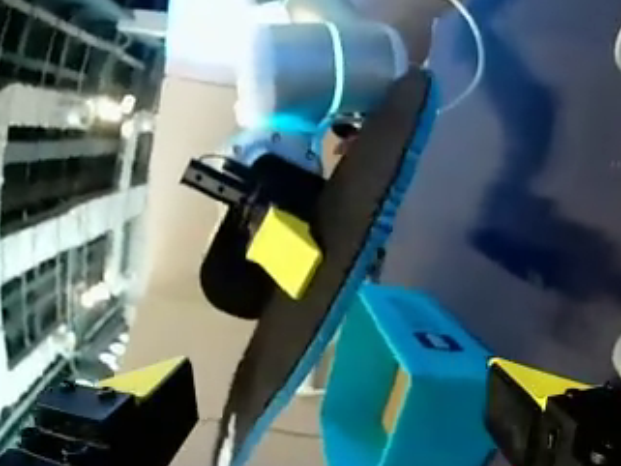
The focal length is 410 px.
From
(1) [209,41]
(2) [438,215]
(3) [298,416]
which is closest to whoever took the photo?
(2) [438,215]

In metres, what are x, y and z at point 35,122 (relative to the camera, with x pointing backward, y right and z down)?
(-4.220, -3.530, -1.330)

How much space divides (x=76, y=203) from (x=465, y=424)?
6375mm

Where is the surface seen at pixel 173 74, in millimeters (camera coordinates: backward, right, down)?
(-2212, -832, -928)

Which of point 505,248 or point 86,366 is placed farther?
point 86,366

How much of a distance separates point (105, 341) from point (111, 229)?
192.0 cm

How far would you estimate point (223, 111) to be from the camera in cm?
230.9

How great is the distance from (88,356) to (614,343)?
717.5 centimetres

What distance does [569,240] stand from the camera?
1.213 ft

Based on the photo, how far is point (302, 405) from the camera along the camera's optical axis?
2428mm

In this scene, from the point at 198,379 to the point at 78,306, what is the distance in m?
4.649

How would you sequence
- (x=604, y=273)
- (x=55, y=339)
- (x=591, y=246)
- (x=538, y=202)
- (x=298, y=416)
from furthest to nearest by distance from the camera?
(x=55, y=339)
(x=298, y=416)
(x=538, y=202)
(x=591, y=246)
(x=604, y=273)

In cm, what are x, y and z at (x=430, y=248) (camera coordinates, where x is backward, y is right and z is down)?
(-76.1, 22.9, 3.1)

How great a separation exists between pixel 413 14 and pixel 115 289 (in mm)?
6562

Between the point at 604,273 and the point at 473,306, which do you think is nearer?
the point at 604,273

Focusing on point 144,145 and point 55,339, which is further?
point 144,145

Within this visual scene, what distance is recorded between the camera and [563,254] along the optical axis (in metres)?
0.375

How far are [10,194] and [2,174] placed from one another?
37.2 centimetres

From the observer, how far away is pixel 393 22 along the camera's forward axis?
2029 mm

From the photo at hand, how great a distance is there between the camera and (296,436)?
224.3cm

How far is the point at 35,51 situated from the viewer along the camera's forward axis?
3.932m

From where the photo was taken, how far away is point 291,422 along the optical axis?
7.604 ft

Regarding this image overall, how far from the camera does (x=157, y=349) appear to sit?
8.027ft
